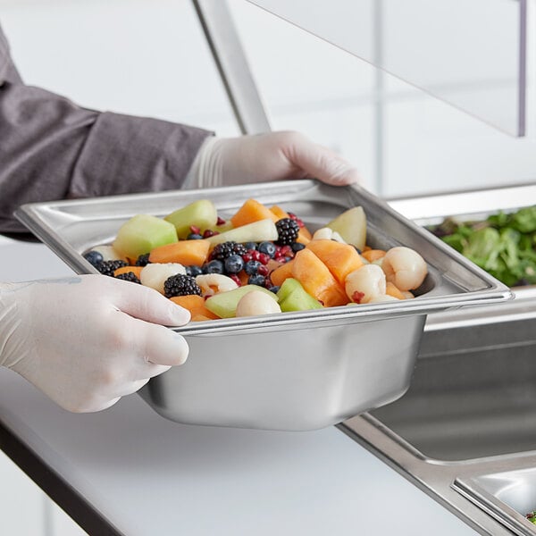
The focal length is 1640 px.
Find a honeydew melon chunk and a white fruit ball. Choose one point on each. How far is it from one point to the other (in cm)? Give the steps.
Honeydew melon chunk: pixel (231, 300), depth ≈ 118.0 cm
White fruit ball: pixel (159, 274), depth ≈ 124.9 cm
Offset across the image ≈ 5.9 cm
Depth offset = 124.9 − 118.0 = 6.9 cm
Straight-line distance = √(offset across the image² + depth offset²) = √(5.9² + 6.9²) = 9.1 cm
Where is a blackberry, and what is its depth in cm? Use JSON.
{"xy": [180, 286], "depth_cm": 120.9}
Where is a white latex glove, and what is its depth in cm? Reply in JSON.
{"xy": [266, 162], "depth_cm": 153.5}
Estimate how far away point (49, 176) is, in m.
1.644
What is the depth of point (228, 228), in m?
1.381
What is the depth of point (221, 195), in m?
1.431
